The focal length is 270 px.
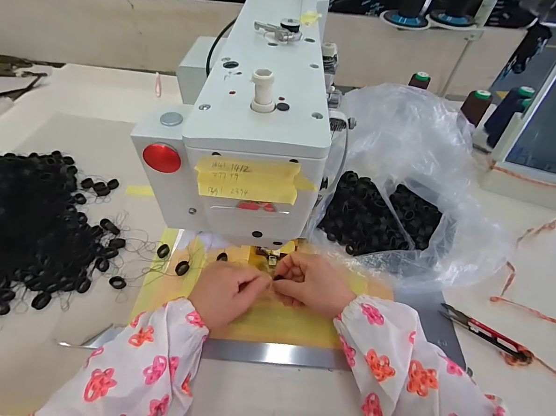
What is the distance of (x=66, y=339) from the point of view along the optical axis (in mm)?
334

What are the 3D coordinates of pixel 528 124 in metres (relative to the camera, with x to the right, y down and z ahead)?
(0.446, -0.149, 0.487)

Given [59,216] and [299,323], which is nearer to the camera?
[299,323]

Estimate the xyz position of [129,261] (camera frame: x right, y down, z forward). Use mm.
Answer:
(-219, 79, 404)

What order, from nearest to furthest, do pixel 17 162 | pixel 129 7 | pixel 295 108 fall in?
pixel 295 108
pixel 17 162
pixel 129 7

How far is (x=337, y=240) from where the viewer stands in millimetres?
451

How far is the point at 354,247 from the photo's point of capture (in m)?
0.44

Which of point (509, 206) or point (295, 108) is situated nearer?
point (295, 108)

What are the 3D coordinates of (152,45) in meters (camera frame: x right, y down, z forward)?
(-0.415, -0.535, 0.902)

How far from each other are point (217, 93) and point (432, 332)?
39.9 centimetres

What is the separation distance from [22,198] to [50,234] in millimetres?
101

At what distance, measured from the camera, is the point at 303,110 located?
230 mm

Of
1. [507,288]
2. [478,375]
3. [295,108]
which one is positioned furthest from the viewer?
[507,288]

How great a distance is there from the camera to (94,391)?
0.26 metres

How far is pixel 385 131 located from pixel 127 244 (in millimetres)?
441

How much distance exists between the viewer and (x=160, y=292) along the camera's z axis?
0.38 m

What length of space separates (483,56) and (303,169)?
1.13 meters

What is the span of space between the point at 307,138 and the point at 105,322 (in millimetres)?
342

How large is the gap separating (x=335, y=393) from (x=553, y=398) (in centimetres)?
26.0

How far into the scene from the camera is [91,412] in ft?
0.81

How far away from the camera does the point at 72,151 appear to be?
21.95 inches

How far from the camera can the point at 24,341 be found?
1.077 ft

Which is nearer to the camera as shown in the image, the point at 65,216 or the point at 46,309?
the point at 46,309
